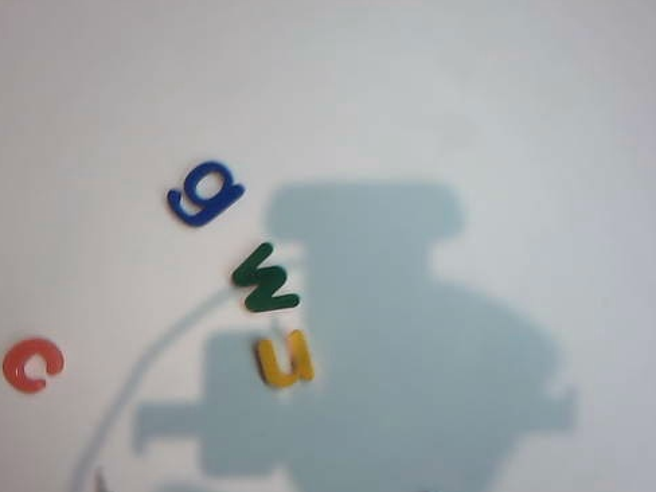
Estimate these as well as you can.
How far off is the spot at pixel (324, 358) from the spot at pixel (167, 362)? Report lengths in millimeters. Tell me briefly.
Around 71 mm, point to point.

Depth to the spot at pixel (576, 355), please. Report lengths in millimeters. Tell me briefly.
About 283 mm.

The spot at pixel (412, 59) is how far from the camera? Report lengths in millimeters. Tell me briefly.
Approximately 292 mm.

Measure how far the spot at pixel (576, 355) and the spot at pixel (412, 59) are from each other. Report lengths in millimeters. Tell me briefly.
~157 mm

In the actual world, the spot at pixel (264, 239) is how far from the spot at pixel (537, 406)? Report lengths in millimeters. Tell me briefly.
Straight line: 147 mm.

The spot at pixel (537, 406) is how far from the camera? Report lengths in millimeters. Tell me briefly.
279 mm.

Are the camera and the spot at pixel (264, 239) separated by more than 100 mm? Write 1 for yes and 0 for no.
1

